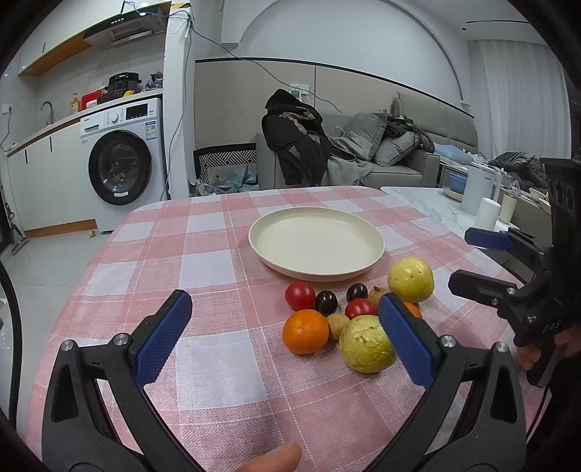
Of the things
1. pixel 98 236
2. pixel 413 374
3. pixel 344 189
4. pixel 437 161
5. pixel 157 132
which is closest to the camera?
pixel 413 374

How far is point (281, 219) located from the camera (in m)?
0.383

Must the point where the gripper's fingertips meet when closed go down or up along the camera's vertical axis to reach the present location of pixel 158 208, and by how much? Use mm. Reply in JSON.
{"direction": "up", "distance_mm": 78}

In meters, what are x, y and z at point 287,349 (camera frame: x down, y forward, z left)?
(0.107, 0.175, -0.002)

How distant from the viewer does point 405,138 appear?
61.72 inches

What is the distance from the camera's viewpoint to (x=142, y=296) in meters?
0.215

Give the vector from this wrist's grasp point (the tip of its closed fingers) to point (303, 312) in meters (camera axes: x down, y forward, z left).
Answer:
(0.037, 0.048, -0.015)

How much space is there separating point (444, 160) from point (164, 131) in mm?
2211

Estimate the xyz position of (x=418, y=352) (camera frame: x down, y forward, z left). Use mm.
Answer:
(46, 61, -49)

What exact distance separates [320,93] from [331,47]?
55.9 centimetres

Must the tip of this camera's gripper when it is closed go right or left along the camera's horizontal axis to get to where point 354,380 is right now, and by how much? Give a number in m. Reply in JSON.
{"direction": "right", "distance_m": 0.057}

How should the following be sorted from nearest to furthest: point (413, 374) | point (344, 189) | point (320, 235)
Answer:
point (413, 374) < point (320, 235) < point (344, 189)

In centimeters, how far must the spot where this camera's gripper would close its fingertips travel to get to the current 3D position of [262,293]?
12.0

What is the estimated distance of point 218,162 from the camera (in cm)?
179.4

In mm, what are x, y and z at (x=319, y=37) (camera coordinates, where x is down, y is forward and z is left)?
(-1857, 1568, -334)

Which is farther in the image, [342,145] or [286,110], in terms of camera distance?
[342,145]

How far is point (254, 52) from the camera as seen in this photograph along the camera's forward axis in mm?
1508

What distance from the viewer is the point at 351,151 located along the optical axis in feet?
4.560

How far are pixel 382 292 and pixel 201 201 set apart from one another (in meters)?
0.435

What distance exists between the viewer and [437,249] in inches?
12.89

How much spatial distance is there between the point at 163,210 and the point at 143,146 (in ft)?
3.069

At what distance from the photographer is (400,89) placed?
6.609 feet

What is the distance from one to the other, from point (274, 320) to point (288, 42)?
7.334 ft

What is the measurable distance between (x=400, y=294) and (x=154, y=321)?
0.717 feet

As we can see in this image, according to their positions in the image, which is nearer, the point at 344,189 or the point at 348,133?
the point at 344,189

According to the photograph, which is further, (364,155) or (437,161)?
(437,161)

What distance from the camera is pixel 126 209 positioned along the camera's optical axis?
3.832ft
